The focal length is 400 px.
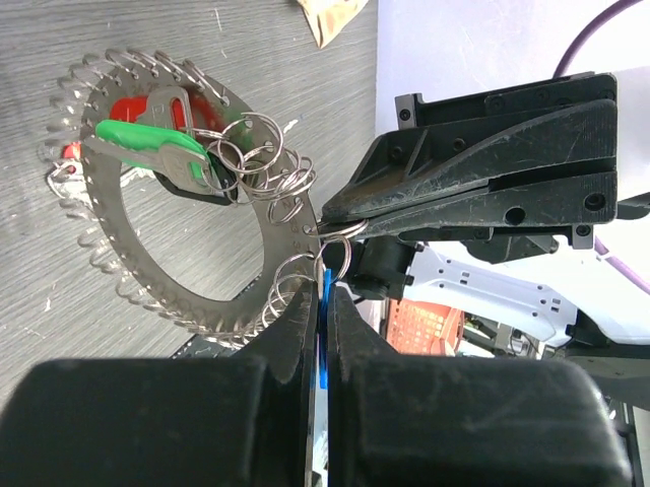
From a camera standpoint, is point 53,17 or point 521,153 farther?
point 53,17

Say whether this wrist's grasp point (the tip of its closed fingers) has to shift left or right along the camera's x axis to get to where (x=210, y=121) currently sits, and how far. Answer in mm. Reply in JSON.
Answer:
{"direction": "left", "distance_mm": 40}

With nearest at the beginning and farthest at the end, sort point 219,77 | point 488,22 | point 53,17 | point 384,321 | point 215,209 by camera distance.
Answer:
1. point 53,17
2. point 219,77
3. point 215,209
4. point 488,22
5. point 384,321

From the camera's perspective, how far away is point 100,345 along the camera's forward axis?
0.975ft

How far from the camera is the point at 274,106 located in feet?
1.416

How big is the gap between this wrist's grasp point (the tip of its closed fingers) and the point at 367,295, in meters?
0.384

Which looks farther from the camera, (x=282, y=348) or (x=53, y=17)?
(x=53, y=17)

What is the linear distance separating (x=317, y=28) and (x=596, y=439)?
0.517 m

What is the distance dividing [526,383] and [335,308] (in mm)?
81

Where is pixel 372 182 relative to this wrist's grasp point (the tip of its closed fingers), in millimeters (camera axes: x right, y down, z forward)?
(22, -44, 22)

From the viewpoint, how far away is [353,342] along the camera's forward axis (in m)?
0.088

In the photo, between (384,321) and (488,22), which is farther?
(384,321)

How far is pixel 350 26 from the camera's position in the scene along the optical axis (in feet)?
1.807

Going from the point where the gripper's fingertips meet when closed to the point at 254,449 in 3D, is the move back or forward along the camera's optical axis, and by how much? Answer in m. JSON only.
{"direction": "back", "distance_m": 0.114}

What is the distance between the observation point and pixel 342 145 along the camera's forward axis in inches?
24.04

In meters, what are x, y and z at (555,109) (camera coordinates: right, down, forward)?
(0.098, -0.058, 0.168)

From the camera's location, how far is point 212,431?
0.031 m

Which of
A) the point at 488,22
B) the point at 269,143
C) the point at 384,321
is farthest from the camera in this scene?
the point at 384,321

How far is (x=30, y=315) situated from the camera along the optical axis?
247 millimetres

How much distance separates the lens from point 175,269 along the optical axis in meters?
0.350

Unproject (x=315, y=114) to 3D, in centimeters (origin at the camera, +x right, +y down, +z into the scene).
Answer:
(-1.3, -17.0, 51.5)

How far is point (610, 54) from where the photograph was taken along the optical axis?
22.12 inches

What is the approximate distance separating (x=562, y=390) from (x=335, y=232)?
0.383ft

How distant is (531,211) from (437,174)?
0.048 m

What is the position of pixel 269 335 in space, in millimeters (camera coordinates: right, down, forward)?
(-13, 21, 92)

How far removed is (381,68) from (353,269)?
388mm
